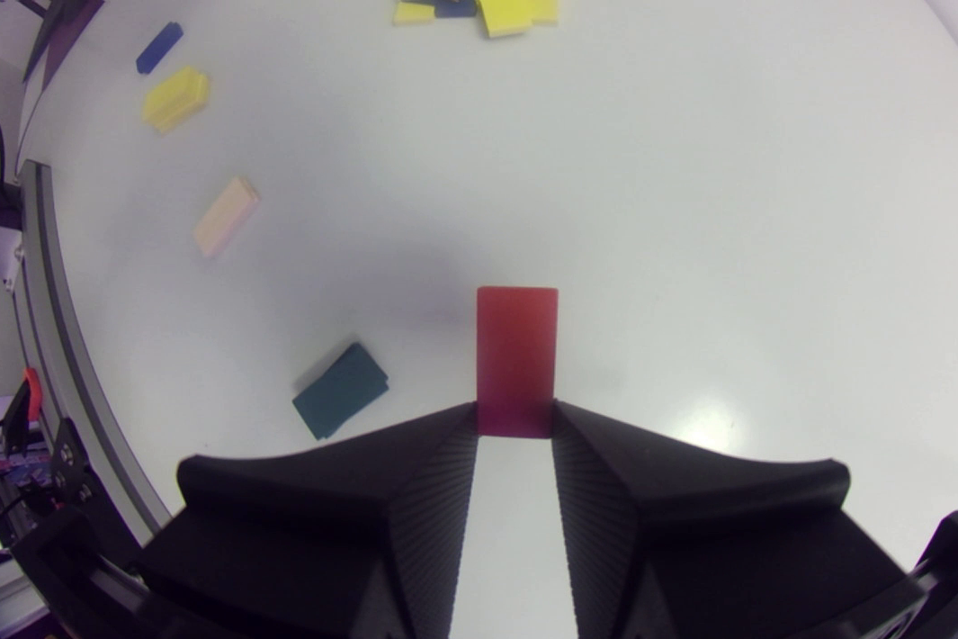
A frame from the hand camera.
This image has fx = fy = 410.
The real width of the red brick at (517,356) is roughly 25 mm.
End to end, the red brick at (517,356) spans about 49 mm.
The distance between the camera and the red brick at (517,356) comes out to 128 mm.
